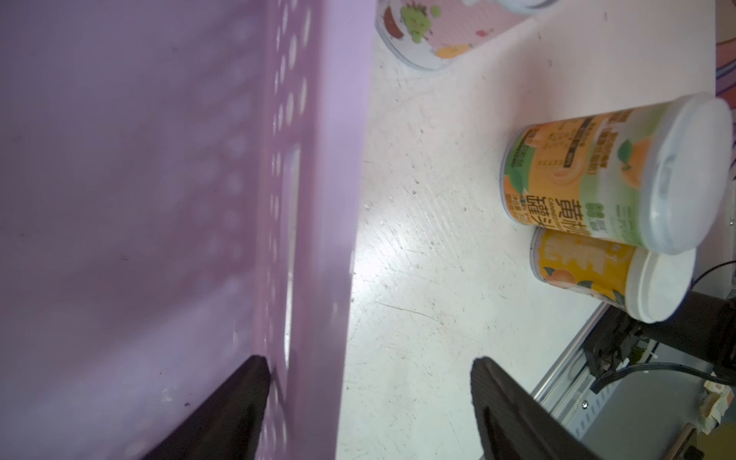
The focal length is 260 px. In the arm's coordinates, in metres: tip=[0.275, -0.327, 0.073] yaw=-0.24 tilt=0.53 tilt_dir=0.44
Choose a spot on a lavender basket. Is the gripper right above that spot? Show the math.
Lavender basket: pixel (182, 114)
Going straight down, the gripper lands at: (326, 305)
Offset right in the picture ≈ -0.060 m
Offset up in the picture ≈ 0.091 m
Picture right, in the arm's axes = (cos(yaw), sin(yaw)) = (cos(-0.24), sin(-0.24)) = (0.971, -0.238)
Picture up, in the arm's axes = (-sin(yaw), cos(yaw)) = (0.238, 0.971)
Move = offset right × picture right + offset up × picture up = -0.060 × (0.971, -0.238) + 0.091 × (0.238, 0.971) = (-0.037, 0.103) m
Target = tip + move = (0.275, -0.327) + (-0.037, 0.103) = (0.238, -0.224) m
Length of the move = √((-0.037)² + 0.103²) = 0.109 m
Lined up (within 0.02 m)? 0.109 ≥ 0.02, so no
